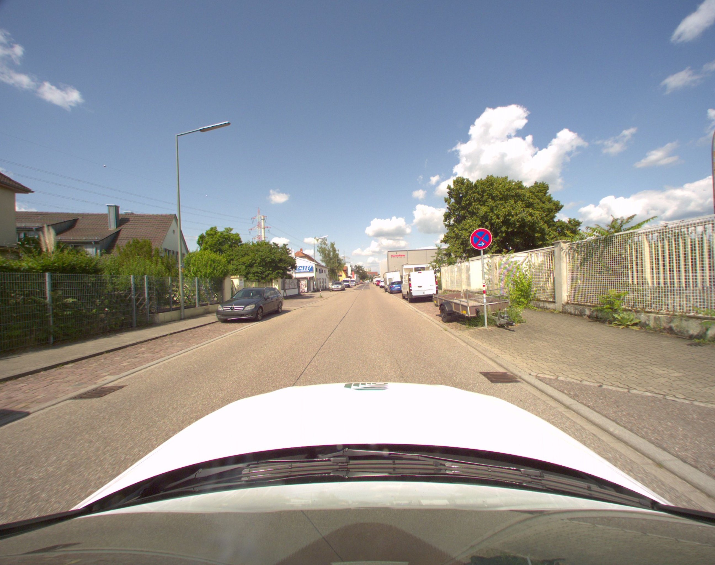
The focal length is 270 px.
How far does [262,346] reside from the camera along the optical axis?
21.9 feet

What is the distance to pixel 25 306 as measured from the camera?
712 centimetres

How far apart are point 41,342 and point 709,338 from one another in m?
15.2

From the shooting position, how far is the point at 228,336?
846 centimetres

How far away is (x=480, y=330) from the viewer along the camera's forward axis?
7153 mm

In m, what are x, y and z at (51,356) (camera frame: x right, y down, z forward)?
(-7.10, 1.70, 6.11)

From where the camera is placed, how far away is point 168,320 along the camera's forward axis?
11.4 meters

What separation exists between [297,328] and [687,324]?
31.2 ft

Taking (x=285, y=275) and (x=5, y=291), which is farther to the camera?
(x=285, y=275)

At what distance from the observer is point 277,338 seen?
7.55 meters

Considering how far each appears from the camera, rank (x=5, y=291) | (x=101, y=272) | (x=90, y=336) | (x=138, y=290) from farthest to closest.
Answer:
(x=138, y=290) > (x=101, y=272) > (x=90, y=336) > (x=5, y=291)

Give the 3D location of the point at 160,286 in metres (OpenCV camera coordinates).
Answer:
(-8.76, 0.26, 11.63)

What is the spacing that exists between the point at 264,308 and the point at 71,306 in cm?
599

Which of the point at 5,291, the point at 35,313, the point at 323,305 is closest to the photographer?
the point at 5,291

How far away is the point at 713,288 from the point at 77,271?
16.5 metres

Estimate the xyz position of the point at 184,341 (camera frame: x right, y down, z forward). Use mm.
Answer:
(-5165, 1753, 7778)

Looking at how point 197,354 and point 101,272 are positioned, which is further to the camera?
point 101,272

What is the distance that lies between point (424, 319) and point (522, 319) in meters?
3.47

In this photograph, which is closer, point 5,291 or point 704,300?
point 704,300

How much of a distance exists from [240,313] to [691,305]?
12753 mm

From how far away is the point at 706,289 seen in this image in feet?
18.1

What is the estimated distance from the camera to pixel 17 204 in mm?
14886

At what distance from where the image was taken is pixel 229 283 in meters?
16.7
